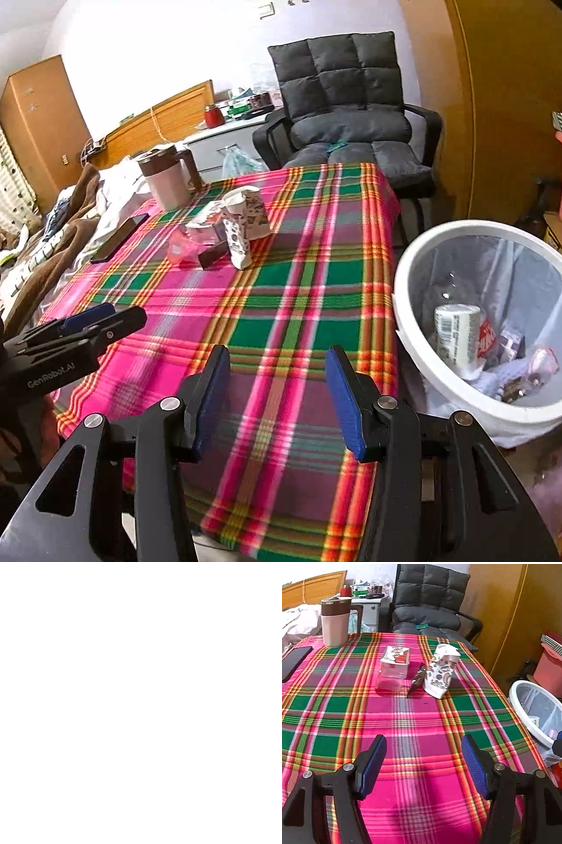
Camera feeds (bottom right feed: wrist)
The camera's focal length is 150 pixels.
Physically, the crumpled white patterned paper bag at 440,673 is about 9.0 cm in length.
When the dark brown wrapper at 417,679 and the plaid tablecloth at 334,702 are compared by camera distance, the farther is the dark brown wrapper.
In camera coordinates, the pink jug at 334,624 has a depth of 29.4 cm.
